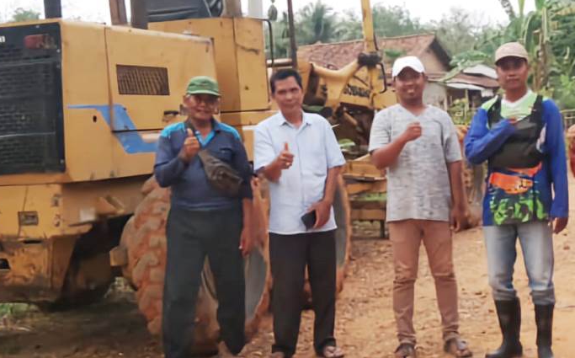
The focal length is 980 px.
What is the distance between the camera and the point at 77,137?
226 inches

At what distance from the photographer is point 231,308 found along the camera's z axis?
229 inches

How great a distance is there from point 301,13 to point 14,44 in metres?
34.9

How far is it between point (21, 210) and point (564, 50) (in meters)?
31.6

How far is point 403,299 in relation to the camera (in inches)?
225

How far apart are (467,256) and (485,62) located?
15.3 metres

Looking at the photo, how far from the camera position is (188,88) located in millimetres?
5593

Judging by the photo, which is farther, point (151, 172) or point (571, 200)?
point (571, 200)

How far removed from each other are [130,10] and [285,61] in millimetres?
1654

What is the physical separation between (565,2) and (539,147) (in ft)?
81.2

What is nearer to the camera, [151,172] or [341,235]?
[151,172]

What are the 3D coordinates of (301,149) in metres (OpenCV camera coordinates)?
(0.09, -0.18, 5.85)

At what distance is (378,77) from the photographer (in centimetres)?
1115

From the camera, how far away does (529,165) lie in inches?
207

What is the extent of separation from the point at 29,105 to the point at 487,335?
125 inches

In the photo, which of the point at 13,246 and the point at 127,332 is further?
the point at 127,332

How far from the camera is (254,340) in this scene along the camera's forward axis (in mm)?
6546

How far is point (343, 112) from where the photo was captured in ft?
34.6

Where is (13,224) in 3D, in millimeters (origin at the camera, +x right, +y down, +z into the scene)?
(-1600, 265, 5783)

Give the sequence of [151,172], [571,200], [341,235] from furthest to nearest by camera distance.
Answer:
[571,200], [341,235], [151,172]

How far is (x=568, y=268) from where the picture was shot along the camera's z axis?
8324 millimetres

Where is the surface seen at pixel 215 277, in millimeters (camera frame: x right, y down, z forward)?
(-418, 576, 5770)

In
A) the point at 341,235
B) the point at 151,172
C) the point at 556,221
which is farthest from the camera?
the point at 341,235
